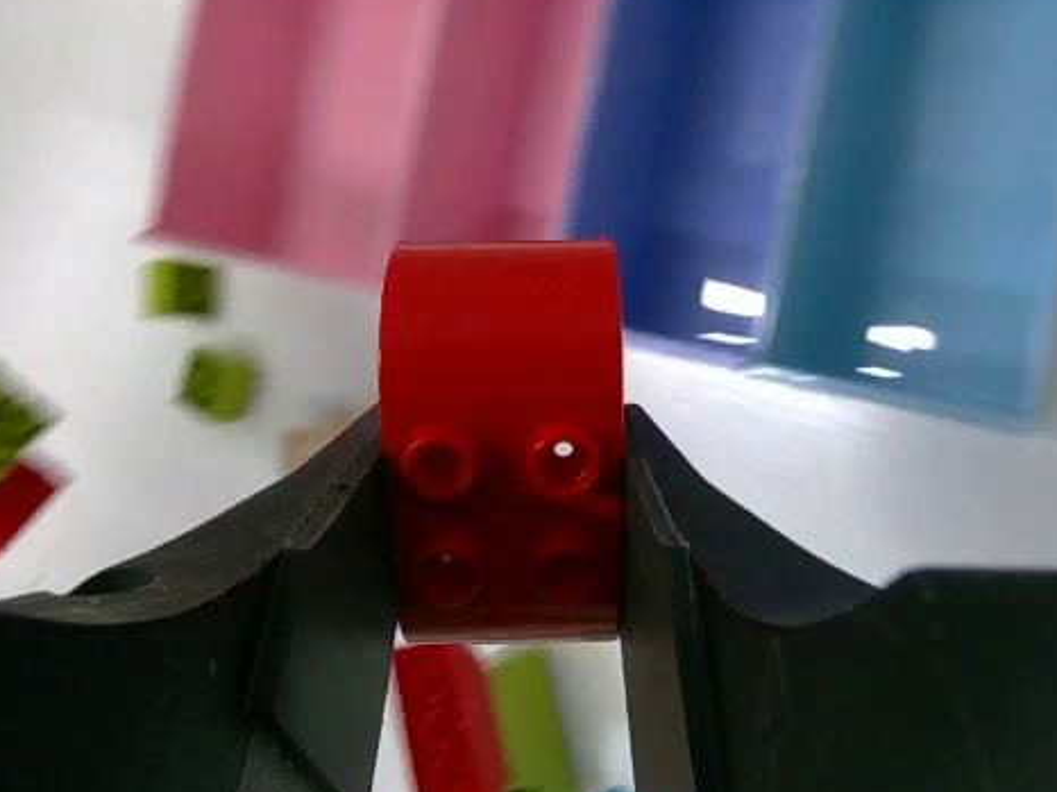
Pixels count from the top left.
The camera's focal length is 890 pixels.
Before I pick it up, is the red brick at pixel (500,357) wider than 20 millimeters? Yes.
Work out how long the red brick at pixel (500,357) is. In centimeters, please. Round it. 6 centimeters.
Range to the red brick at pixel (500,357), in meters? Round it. 0.12 meters.
